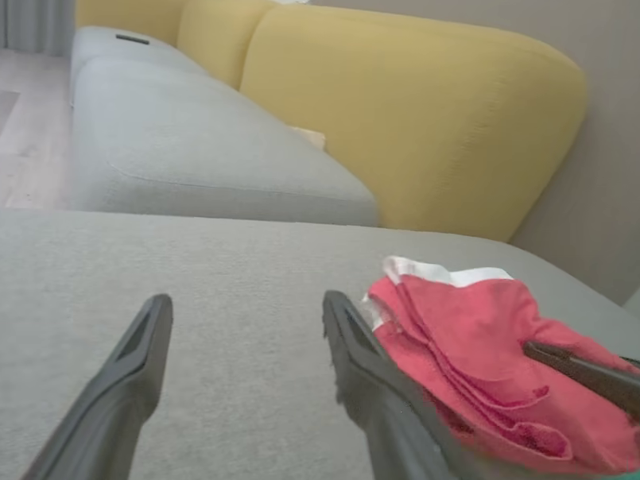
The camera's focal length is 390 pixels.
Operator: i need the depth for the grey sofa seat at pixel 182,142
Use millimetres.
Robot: Around 657 mm.
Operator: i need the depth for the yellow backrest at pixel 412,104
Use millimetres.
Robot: Around 845 mm.
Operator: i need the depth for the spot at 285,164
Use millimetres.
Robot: Around 741 mm.
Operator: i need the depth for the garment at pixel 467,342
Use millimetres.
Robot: Around 265 mm.
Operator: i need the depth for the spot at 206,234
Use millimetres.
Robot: Around 372 mm.
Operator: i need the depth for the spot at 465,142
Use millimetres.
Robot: Around 764 mm.
